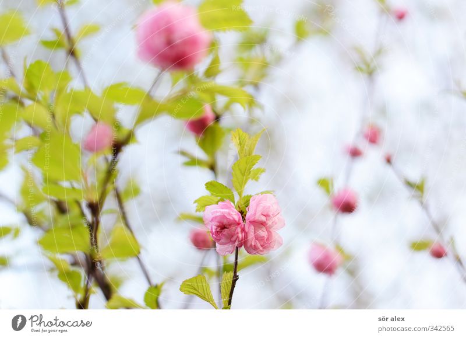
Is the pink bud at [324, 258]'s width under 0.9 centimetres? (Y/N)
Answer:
N
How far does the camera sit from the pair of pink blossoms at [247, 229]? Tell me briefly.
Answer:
Its depth is about 38.5 centimetres.
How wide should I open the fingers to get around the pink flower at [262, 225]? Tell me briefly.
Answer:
That'd be about 2.3 centimetres.
